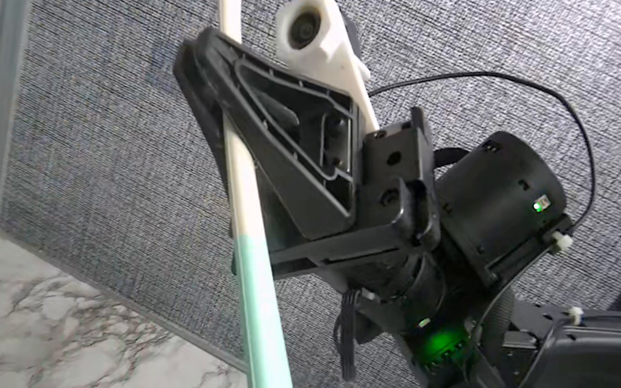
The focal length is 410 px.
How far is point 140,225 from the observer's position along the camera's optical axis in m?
0.678

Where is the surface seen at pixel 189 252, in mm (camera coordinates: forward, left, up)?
(680, 212, -98)

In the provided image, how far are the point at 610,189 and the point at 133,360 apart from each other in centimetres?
68.9

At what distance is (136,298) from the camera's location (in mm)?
707

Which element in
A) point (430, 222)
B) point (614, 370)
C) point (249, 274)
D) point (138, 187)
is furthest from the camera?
point (138, 187)

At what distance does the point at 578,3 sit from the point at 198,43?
0.579 m

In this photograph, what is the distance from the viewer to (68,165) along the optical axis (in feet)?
2.193

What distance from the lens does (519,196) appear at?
223 millimetres

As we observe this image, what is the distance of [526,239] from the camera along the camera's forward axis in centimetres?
22.9

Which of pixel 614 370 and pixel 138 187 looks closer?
pixel 614 370

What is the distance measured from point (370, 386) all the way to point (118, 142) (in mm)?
579

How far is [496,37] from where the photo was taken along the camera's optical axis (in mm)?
575

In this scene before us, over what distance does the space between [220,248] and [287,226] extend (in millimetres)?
529

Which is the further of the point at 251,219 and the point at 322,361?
the point at 322,361

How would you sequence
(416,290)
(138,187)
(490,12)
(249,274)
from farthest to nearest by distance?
(138,187), (490,12), (416,290), (249,274)

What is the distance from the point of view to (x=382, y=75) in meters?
0.595

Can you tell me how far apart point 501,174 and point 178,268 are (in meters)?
0.585

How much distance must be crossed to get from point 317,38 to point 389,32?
1.310 feet

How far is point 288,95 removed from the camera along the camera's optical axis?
0.545 ft

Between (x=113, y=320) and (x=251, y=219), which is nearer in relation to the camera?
(x=251, y=219)

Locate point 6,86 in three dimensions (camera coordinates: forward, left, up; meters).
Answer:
(0.639, 0.508, 0.168)

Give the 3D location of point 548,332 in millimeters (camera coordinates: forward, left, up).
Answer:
(287, -158, -89)

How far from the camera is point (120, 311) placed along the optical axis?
0.602 meters
